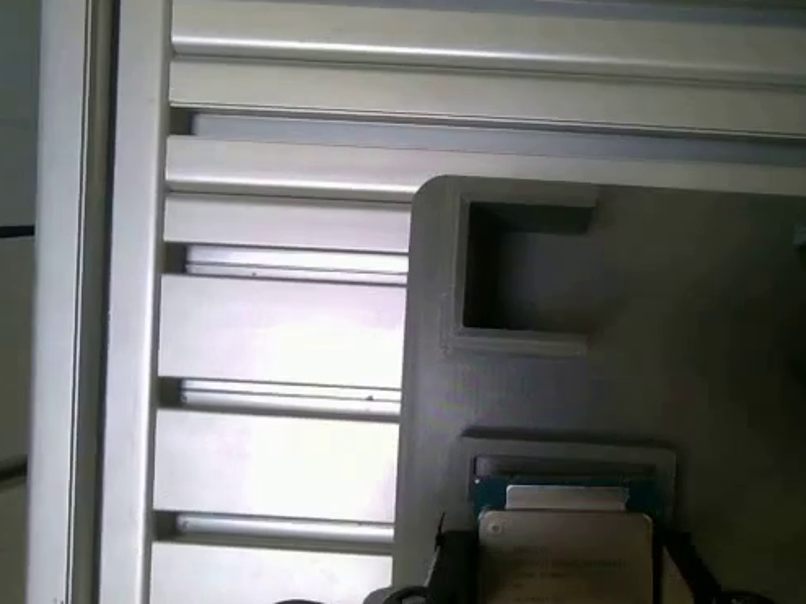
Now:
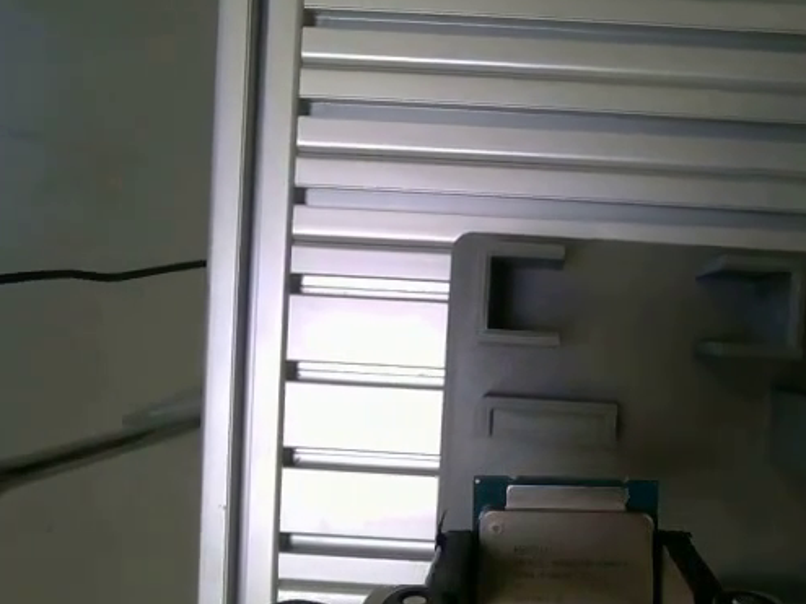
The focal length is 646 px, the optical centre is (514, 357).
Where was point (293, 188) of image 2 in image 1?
[168, 109]
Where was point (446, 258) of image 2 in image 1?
[406, 217]
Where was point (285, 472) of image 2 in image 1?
[158, 550]
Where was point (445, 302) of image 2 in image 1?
[404, 286]
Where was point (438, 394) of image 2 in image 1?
[393, 429]
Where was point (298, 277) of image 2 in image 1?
[180, 248]
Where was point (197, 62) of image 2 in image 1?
hidden
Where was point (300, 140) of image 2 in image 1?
[176, 35]
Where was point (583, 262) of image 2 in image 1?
[621, 224]
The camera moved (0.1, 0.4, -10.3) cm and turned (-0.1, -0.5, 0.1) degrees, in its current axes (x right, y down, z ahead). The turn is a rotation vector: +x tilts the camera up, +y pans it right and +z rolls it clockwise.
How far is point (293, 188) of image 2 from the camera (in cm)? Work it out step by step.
Same point in image 1: (168, 109)
Lens distortion: small
With the camera's turn undone = (168, 109) rotated by (0.1, 0.5, -0.1) degrees = (175, 109)
Disparity in x = 175 - 293 = -118 px
Pixels from centre = 175 - 514 = -339 px
Depth = (focal length · move right - pixels from centre · move ahead) / disparity = (646 · 0.1 - (-339) · (-10.3)) / (-118) = (64.6 - 3491.7) / (-118) = -3427.1 / (-118) = 29.0 cm
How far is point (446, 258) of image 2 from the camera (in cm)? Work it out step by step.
Same point in image 1: (406, 217)
Lens distortion: small
With the camera's turn undone = (406, 217) rotated by (0.1, 0.5, -0.1) degrees = (412, 216)
Disparity in y = 216 - 258 = -42 px
Pixels from centre = 216 - 357 = -141 px
Depth = (focal length · move down - pixels from centre · move ahead) / disparity = (646 · 0.4 - (-141) · (-10.3)) / (-42) = (258.4 - 1452.3) / (-42) = -1193.9 / (-42) = 28.4 cm
